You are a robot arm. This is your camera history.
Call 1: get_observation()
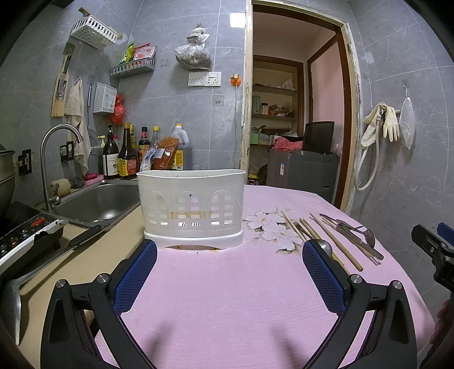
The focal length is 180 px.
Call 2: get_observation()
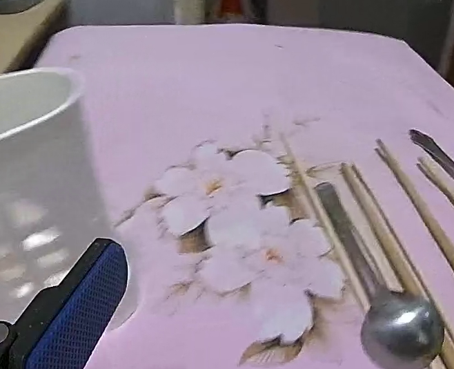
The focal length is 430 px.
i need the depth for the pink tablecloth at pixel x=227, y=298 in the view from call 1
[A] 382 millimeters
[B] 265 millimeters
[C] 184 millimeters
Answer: C
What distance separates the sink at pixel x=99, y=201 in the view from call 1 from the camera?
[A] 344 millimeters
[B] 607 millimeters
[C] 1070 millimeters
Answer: B
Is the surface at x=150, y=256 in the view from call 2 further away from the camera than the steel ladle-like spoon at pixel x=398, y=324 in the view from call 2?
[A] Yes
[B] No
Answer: A
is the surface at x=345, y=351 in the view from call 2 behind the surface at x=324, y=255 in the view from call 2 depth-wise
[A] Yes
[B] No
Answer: B
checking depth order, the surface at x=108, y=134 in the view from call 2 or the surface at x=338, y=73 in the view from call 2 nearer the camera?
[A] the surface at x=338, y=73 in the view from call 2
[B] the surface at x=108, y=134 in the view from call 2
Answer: B
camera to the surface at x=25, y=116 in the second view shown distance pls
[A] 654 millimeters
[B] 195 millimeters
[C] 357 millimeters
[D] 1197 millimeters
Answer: B
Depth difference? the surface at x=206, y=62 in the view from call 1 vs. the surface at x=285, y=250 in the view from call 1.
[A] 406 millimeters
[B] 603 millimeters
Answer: A
